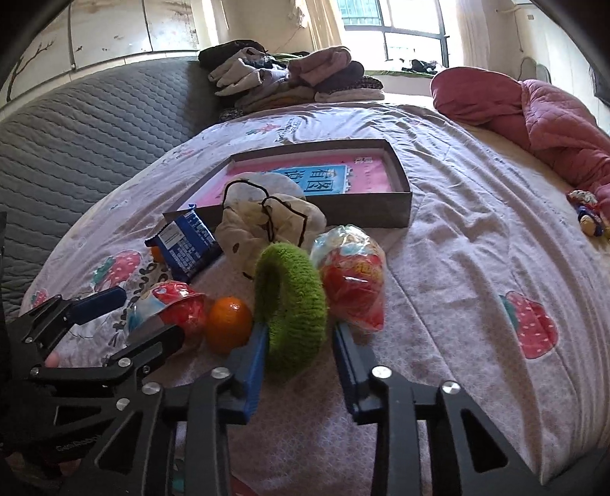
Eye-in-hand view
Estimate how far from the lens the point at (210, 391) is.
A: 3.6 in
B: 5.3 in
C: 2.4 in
C
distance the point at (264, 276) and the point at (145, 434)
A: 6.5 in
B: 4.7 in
B
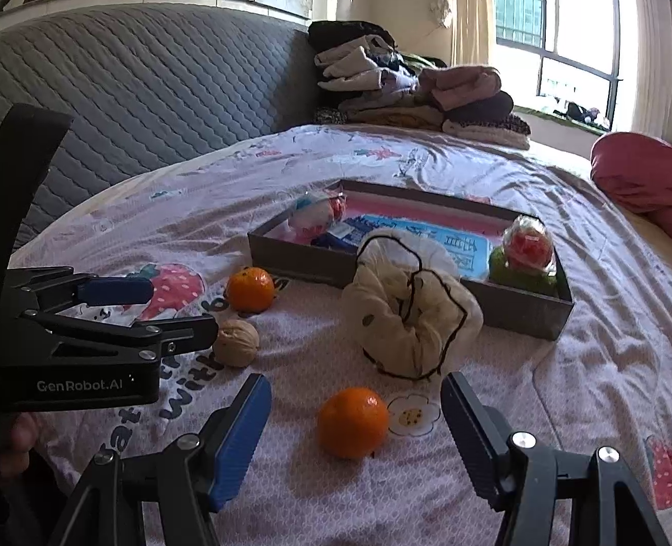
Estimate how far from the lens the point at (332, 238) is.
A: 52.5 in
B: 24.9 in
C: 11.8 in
C
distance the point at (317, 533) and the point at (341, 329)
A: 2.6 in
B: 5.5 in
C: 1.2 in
B
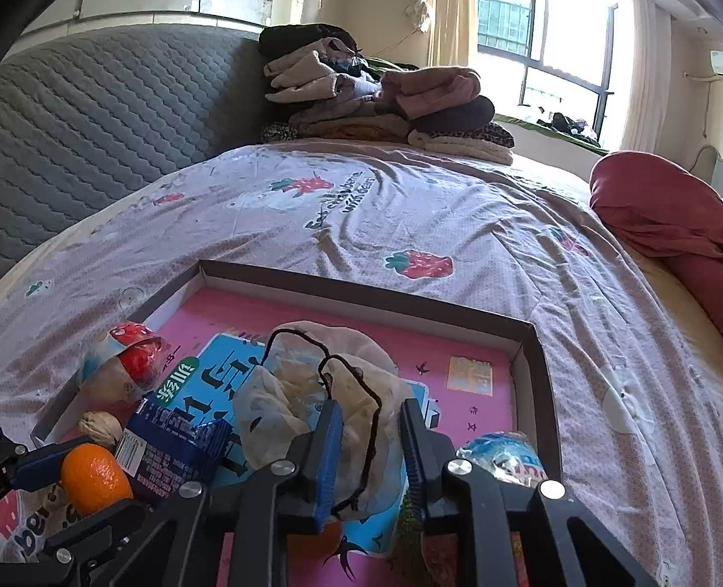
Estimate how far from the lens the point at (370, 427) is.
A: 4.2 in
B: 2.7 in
A
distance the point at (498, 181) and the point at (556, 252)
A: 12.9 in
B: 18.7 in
A
